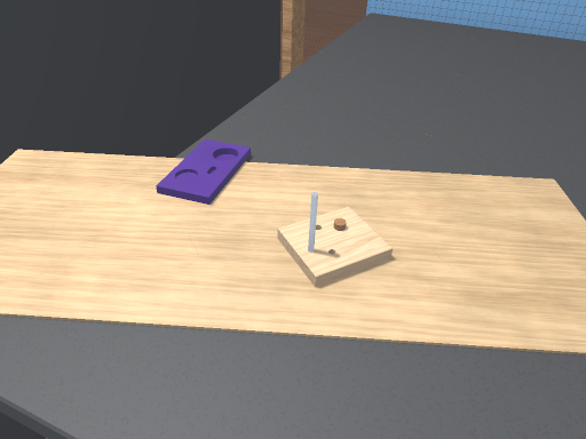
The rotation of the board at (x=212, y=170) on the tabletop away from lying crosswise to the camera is 72°.
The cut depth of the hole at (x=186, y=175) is 0.004 metres.
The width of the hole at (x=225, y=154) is 0.031 metres.
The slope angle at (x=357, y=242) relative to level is 0°.
